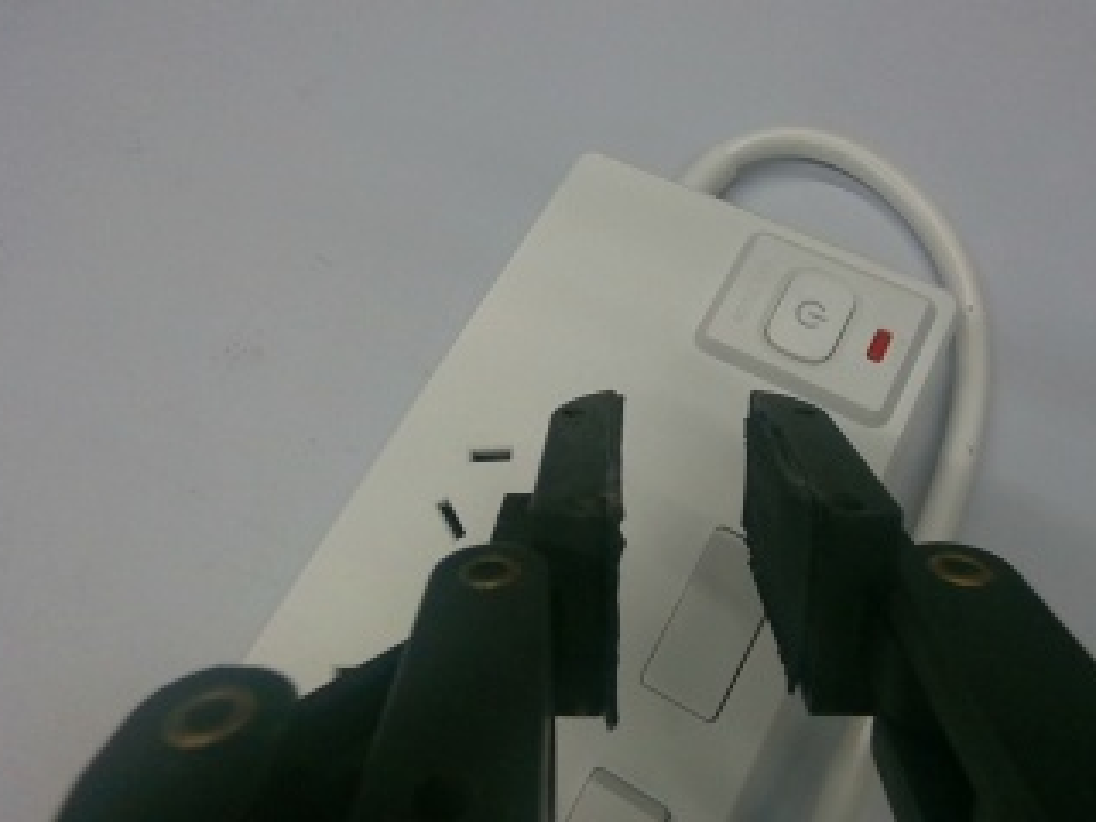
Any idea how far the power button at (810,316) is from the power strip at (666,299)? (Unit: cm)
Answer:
2.8 cm
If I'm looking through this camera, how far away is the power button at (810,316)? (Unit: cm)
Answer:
13.9 cm
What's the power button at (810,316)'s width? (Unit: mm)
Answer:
12 mm
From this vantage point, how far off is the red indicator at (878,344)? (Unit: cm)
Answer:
13.6 cm
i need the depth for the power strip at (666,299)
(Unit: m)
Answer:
0.146 m
